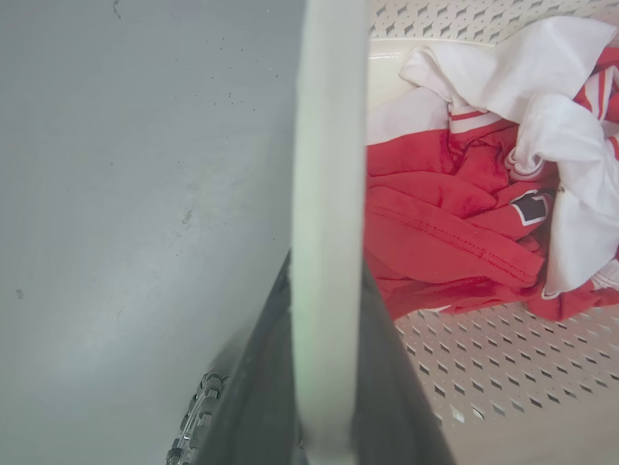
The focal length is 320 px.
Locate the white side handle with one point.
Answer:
[327, 161]

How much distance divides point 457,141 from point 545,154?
5.6cm

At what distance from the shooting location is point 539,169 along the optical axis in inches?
7.54

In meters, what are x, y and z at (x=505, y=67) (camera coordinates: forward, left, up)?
(0.195, -0.130, 0.110)

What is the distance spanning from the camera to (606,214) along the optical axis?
18.3 cm

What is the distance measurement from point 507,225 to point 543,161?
0.046m

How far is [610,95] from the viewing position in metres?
0.188

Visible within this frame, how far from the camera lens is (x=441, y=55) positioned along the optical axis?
8.22 inches

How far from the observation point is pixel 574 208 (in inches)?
7.10

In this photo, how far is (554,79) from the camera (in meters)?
0.182

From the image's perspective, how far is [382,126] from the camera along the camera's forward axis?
0.744ft

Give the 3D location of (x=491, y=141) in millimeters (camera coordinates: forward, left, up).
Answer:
(205, -124, 62)

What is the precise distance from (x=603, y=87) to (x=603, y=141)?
43mm

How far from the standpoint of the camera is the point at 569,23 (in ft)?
0.579

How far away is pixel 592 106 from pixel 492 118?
6.1 cm
